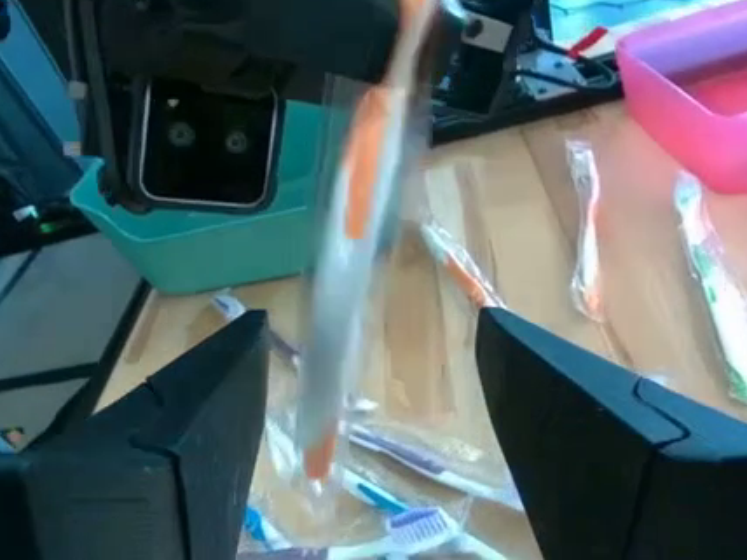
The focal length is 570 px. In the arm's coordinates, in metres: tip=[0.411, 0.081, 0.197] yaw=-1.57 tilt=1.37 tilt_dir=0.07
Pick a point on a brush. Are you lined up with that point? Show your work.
Brush: pixel (362, 229)
Spot straight below the gripper: (387, 337)
Gap right in the image: about 0.003 m
Gap up in the image: about -0.001 m
Image right, in the arm's axes = (cos(yaw), sin(yaw)) = (cos(-1.57), sin(-1.57)) = (0.001, -1.000)
Image up, in the arm's axes = (-sin(yaw), cos(yaw)) = (1.000, 0.001)
Move = gap right * image right + gap up * image up = 0.003 * (0.001, -1.000) + (-0.001) * (1.000, 0.001) = (-0.001, -0.003) m
Goal = tip + move = (0.411, 0.081) + (-0.001, -0.003) = (0.410, 0.078) m
Distance to move = sqrt((-0.001)^2 + (-0.003)^2) = 0.003 m
Lined up (within 0.02 m)? 0.003 < 0.02, so yes
